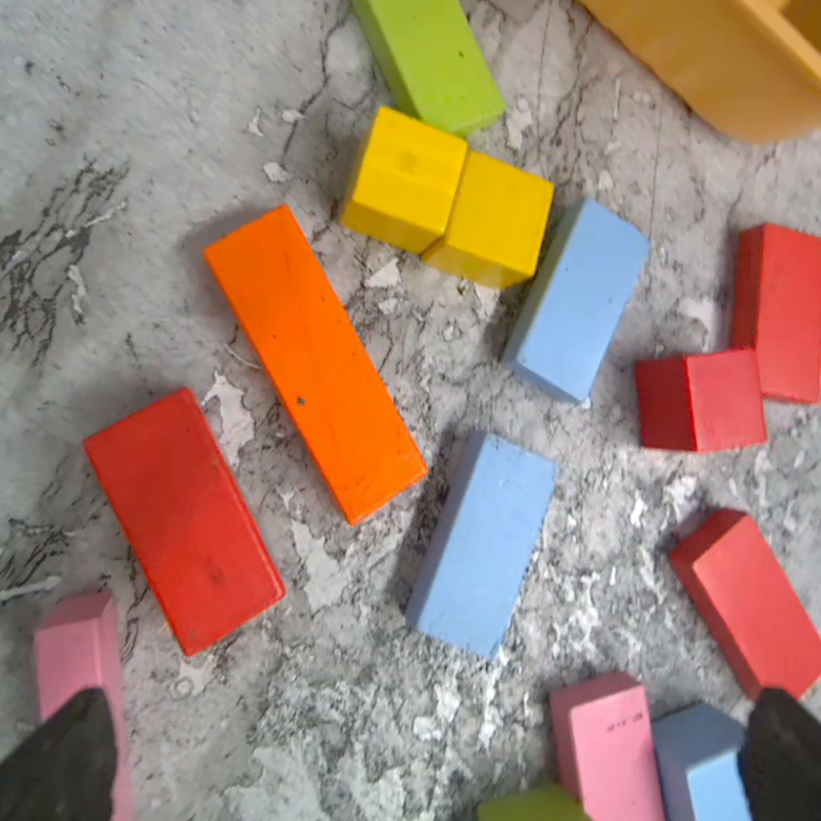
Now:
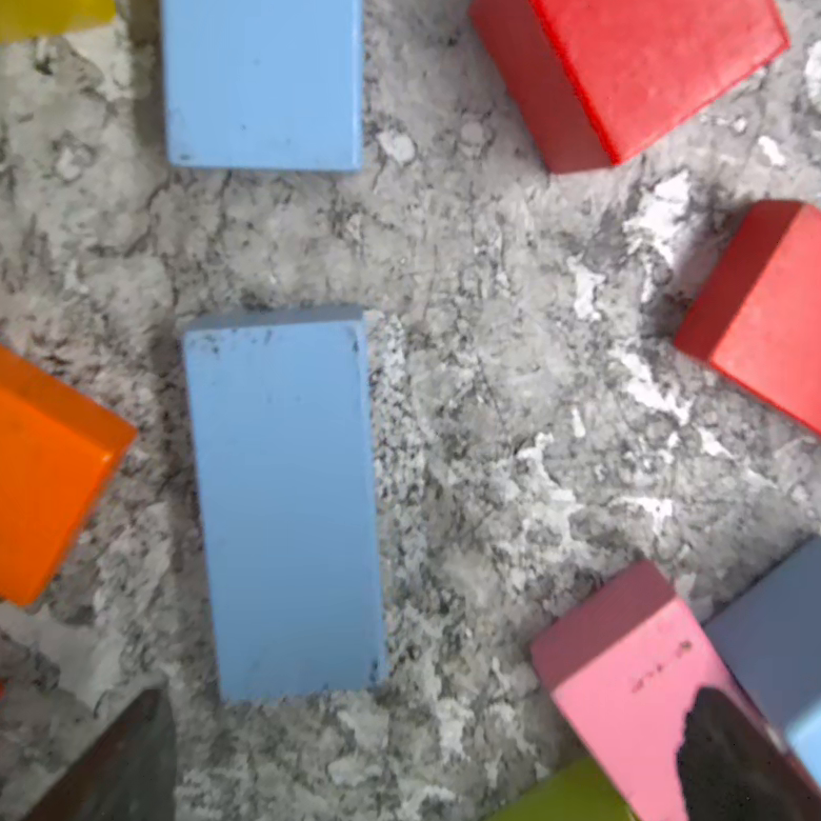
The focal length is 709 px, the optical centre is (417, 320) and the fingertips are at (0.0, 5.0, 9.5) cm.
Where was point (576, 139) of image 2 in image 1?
[668, 438]
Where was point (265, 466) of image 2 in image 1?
[494, 515]
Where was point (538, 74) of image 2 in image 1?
[667, 404]
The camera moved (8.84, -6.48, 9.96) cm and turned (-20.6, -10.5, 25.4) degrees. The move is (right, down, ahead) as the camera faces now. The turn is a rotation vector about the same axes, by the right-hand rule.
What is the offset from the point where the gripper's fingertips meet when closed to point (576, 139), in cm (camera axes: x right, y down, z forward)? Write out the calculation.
Match in image 1: (668, 438)
Lens distortion: small
Corrected for the turn = (668, 438) rotated by (20.6, 10.5, -25.4) degrees = (806, 19)
Parallax in x = 806 - 576 = 230 px
Pixels from centre = 806 - 417 = 389 px
Depth = (focal length * move right - pixels from centre * move ahead) / parallax = (709 * 8.84 - 389 * 9.96) / 230 = (6267.56 - 3874.44) / 230 = 2393.12 / 230 = 10.4 cm
Right of the camera: about 2.3 cm
Down from the camera: about -2.5 cm
Offset = (right, down, depth) - fingertips = (2.3, -2.5, 10.4) - (0.0, 5.0, 9.5) = (2.3, -7.5, 0.9) cm
Between the fingers? no
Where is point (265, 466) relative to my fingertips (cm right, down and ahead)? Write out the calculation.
Match in image 1: (494, 515)
Lens distortion: small
Corrected for the turn = (494, 515) rotated by (20.6, 10.5, -25.4) degrees = (646, 183)
Parallax in x = 646 - 265 = 381 px
Pixels from centre = 646 - 417 = 229 px
Depth = (focal length * move right - pixels from centre * move ahead) / parallax = (709 * 8.84 - 229 * 9.96) / 381 = (6267.56 - 2280.84) / 381 = 3986.72 / 381 = 10.5 cm
Right of the camera: about -2.2 cm
Down from the camera: about 2.0 cm
Offset = (right, down, depth) - fingertips = (-2.2, 2.0, 10.5) - (0.0, 5.0, 9.5) = (-2.2, -3.0, 1.0) cm
Between the fingers? no
